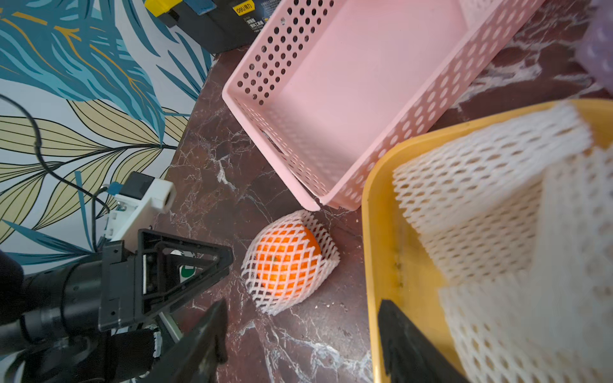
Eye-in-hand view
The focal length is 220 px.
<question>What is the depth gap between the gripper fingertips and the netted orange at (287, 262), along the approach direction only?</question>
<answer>about 9.4 centimetres</answer>
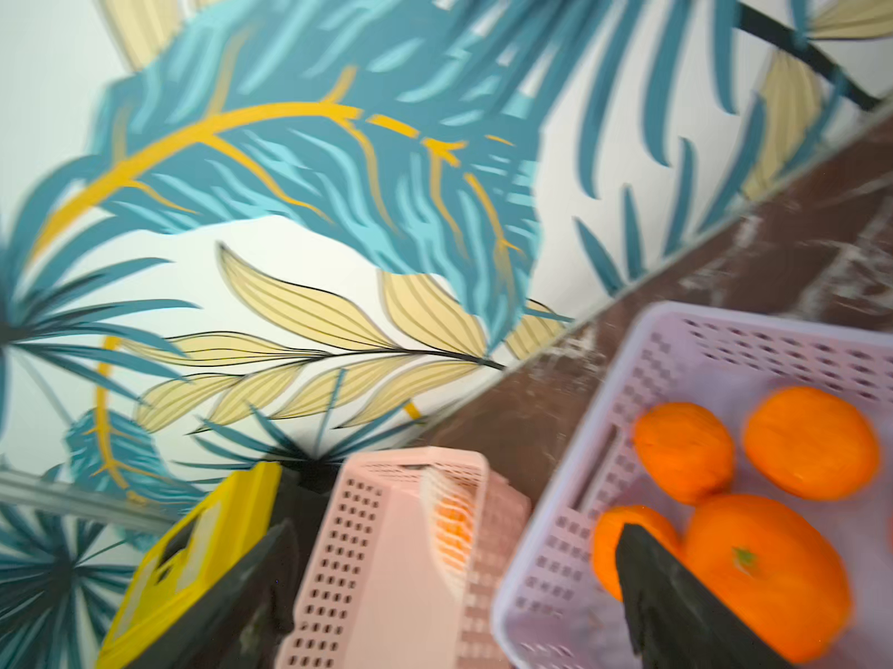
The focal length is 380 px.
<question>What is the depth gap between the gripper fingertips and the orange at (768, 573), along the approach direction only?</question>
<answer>about 6.2 centimetres</answer>
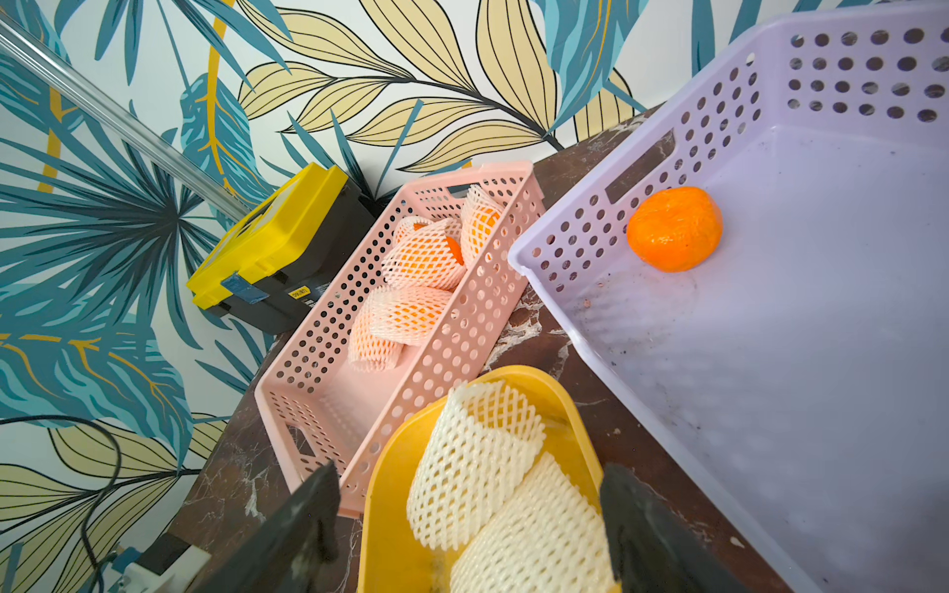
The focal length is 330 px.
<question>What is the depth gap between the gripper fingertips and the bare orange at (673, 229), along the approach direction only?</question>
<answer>about 17.3 centimetres</answer>
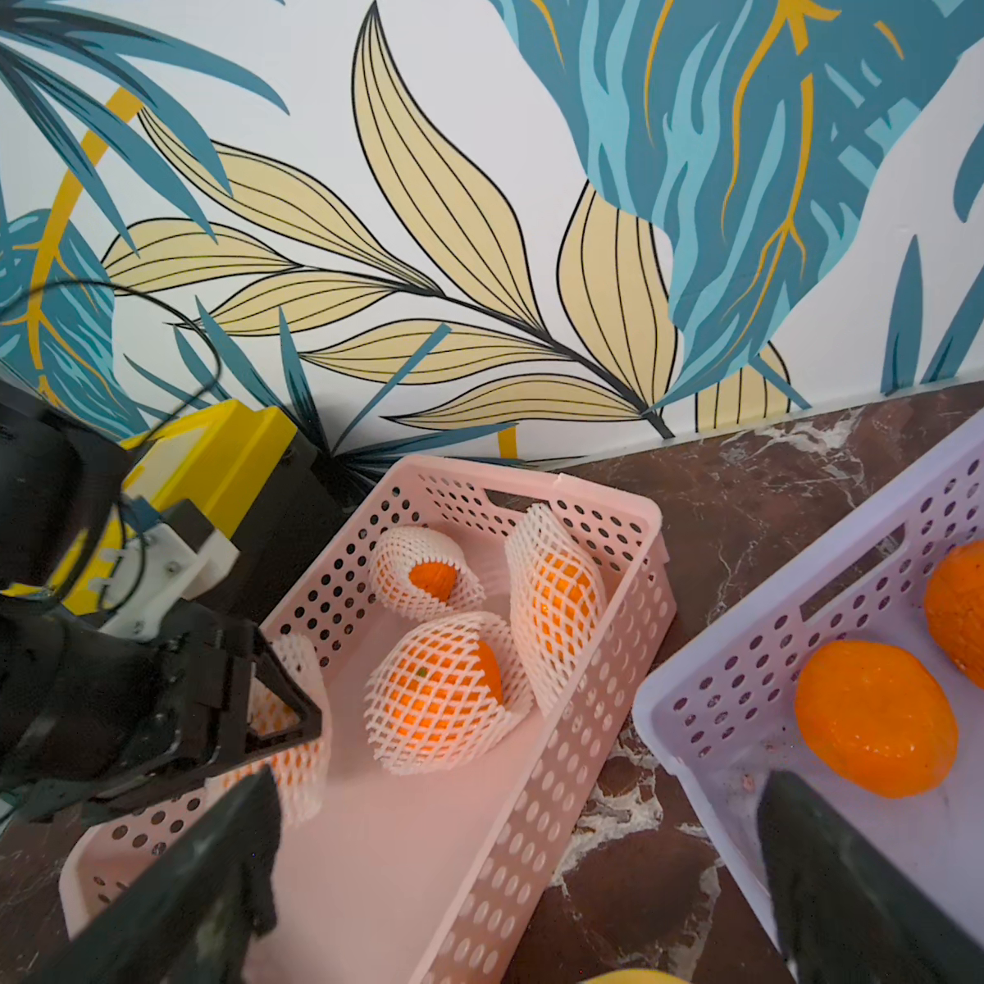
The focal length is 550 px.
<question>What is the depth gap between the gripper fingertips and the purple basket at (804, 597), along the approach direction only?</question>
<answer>about 14.7 centimetres</answer>
